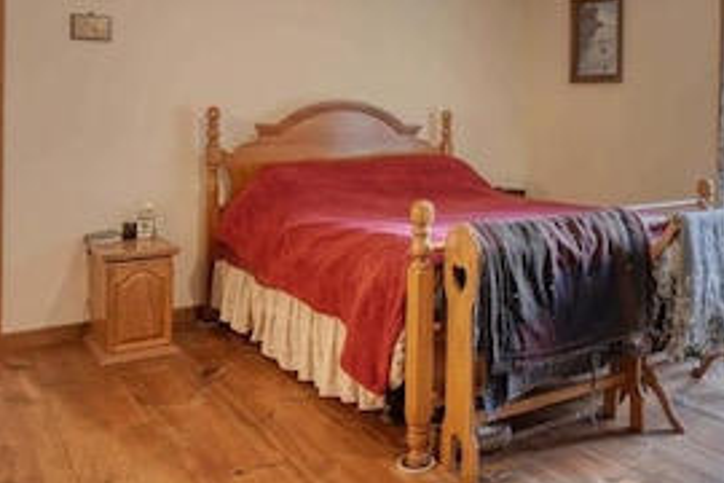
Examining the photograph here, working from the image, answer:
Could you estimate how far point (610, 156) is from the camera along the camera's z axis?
4797mm

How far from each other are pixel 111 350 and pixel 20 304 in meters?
0.57

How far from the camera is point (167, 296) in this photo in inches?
164

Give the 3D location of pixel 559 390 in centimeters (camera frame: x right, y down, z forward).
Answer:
(73, 54, 281)

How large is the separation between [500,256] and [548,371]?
479mm

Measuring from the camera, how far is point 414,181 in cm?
461

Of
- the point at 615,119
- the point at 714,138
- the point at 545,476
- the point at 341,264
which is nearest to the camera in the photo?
the point at 545,476

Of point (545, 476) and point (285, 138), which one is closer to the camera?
point (545, 476)

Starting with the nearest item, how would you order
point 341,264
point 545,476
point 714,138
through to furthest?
point 545,476 < point 341,264 < point 714,138

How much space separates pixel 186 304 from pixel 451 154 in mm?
1857

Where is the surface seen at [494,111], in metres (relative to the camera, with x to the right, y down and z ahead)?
(0.97, -0.95, 5.43)

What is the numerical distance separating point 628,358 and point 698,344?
321 mm

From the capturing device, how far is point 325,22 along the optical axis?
474cm

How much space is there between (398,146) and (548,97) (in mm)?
1216

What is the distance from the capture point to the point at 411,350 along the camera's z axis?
8.87 feet

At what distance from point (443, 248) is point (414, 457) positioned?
2.32 feet

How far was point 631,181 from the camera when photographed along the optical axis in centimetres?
465

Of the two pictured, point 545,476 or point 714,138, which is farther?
point 714,138

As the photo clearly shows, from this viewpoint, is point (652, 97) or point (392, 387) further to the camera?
point (652, 97)

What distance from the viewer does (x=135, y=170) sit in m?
4.44

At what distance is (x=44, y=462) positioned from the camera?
9.86ft

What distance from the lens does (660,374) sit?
3514 millimetres

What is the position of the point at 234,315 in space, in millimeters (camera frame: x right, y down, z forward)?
(-614, 349, 4335)
